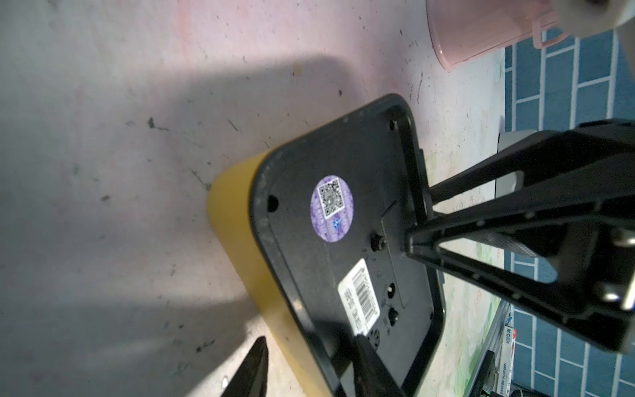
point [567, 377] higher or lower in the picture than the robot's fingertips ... lower
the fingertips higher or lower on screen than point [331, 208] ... lower
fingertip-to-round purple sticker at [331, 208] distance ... 5 cm
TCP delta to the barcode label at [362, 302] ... right 2 cm, then up 1 cm, then forward 1 cm
